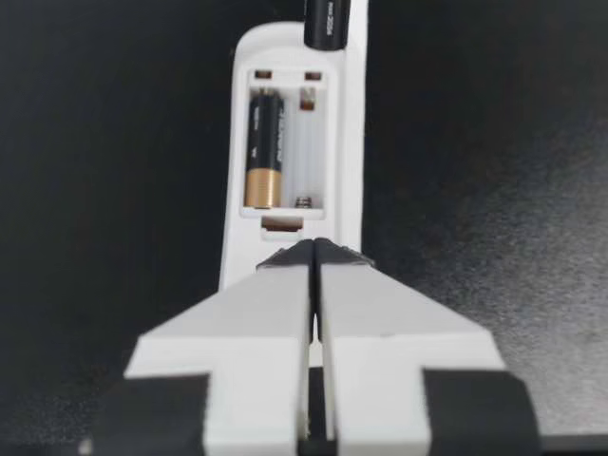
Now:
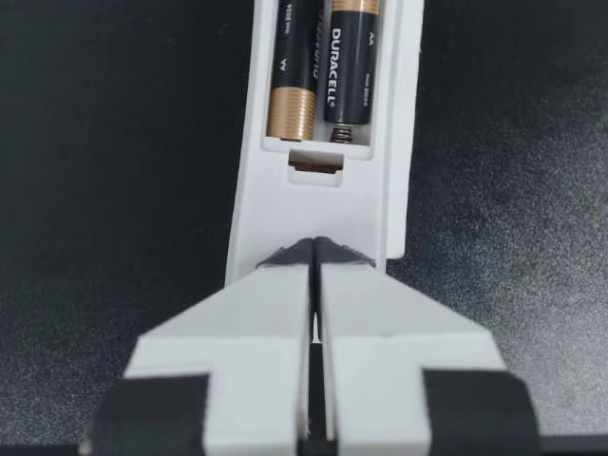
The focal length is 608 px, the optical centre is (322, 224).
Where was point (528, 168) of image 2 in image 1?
[455, 220]
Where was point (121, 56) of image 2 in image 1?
[130, 152]
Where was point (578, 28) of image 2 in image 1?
[487, 109]
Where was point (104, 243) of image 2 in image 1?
[120, 298]
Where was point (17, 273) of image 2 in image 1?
[52, 325]
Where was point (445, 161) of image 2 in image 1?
[388, 219]
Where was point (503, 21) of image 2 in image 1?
[428, 107]
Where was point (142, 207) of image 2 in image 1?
[149, 268]
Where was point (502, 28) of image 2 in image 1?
[427, 112]
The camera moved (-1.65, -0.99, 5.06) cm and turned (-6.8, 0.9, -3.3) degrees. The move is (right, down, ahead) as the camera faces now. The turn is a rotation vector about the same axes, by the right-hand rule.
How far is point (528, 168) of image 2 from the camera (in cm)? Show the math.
Match in image 1: (455, 220)
Lens distortion: small
Without the rotation = (455, 220) rotated by (6.8, -0.9, 3.3) degrees = (448, 155)
Disparity in x = 448 - 528 = -80 px
Pixels from centre = 448 - 322 = 126 px
Depth = (focal length * move right - pixels from centre * move ahead) / disparity = (608 * (-1.65) - 126 * 5.06) / (-80) = (-1003.2 - 637.56) / (-80) = -1640.76 / (-80) = 20.5 cm
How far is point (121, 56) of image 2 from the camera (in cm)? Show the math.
Match in image 1: (130, 152)
Lens distortion: small
Without the rotation = (130, 152) rotated by (6.8, -0.9, 3.3) degrees = (122, 65)
Disparity in y = 65 - 56 = 9 px, too small to triangulate
Depth by eye ≈ 20.4 cm
